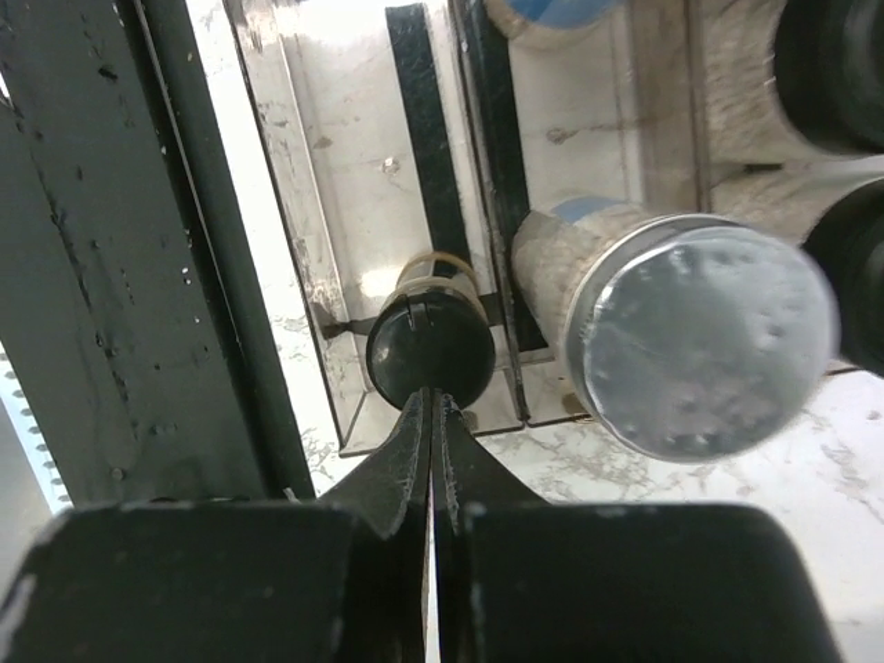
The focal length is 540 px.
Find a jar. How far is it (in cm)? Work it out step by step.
Pixel: (692, 359)
Endpoints: (651, 455), (686, 214)
Size in pixels = √((686 − 651)² + (455 − 214)²) = 244 px
Actual size ≈ 5.6 cm
Distance from the camera = focal length × actual size / size in pixels = 540 × 5.6 / 244 = 12.4 cm
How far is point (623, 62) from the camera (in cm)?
24.0
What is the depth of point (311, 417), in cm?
29.4
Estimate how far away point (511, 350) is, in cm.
26.7
